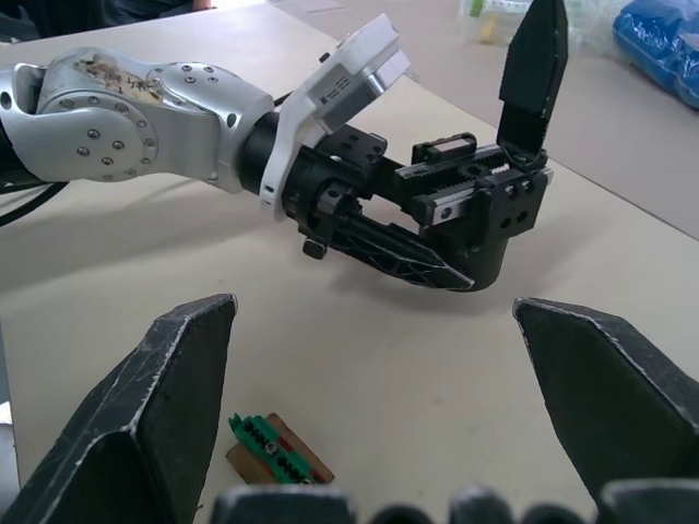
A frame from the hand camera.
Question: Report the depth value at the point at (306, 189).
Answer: 21.4 cm

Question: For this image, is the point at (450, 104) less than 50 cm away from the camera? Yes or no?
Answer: yes

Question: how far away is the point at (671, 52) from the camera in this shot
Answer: 39.6 cm

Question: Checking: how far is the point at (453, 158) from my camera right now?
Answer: 20.8 cm

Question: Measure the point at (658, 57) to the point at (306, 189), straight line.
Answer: 40.2 cm

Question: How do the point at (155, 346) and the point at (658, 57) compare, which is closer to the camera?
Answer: the point at (155, 346)

